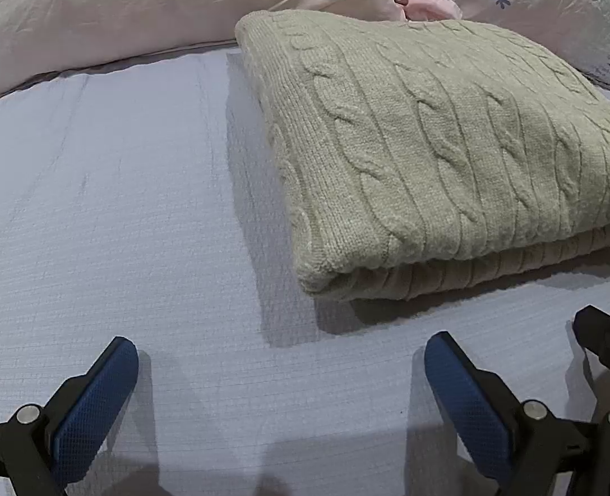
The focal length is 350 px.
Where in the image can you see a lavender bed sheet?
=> column 58, row 239
